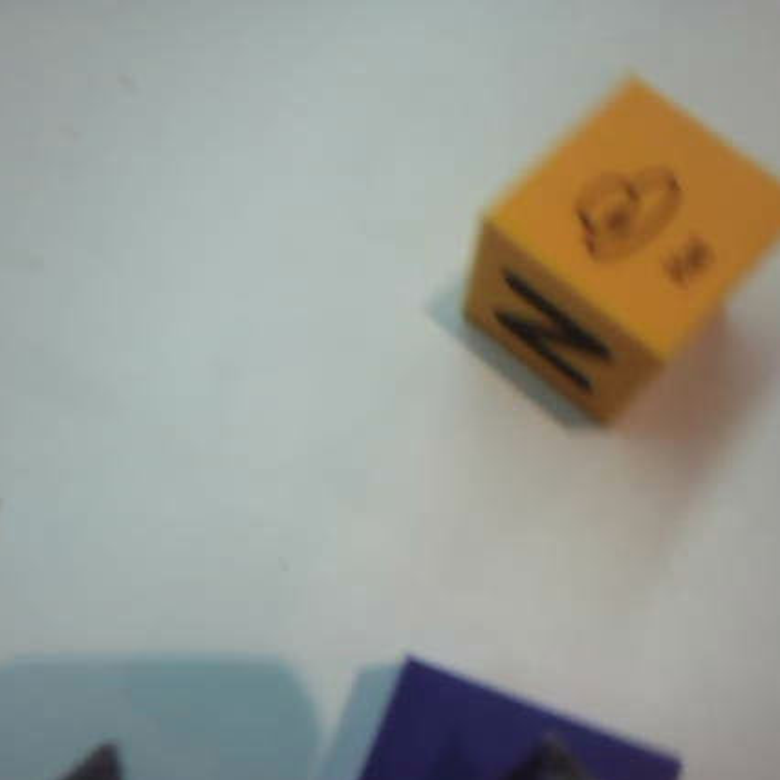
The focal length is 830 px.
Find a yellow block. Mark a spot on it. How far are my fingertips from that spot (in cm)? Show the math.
Where the fingertips would meet: pixel (329, 774), depth ~ 9.5 cm
Yellow block: pixel (621, 242), depth ~ 17.1 cm
Forward = object depth - fingertip depth = 17.1 - 9.5 = 7.6 cm
Right of the fingertips ~ 5.3 cm
Down from the fingertips ~ -7.9 cm
Distance = sqrt(forward**2 + right**2 + down**2) = sqrt(7.6**2 + 5.3**2 + (-7.9)**2) = 12.2 cm
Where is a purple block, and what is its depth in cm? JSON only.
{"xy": [455, 733], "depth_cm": 14.2}
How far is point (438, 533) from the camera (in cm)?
20.2
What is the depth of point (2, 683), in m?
0.190
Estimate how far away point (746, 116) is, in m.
0.241
